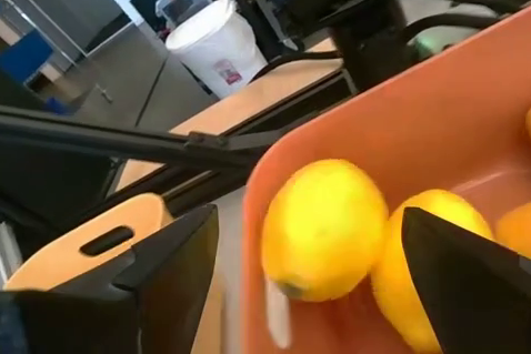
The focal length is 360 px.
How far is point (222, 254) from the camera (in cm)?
26.9
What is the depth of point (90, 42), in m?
4.638
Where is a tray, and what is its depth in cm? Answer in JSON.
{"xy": [389, 99], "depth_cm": 17.3}
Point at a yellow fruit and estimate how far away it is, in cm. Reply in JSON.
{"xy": [322, 232], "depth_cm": 13.9}
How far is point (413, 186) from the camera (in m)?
0.196
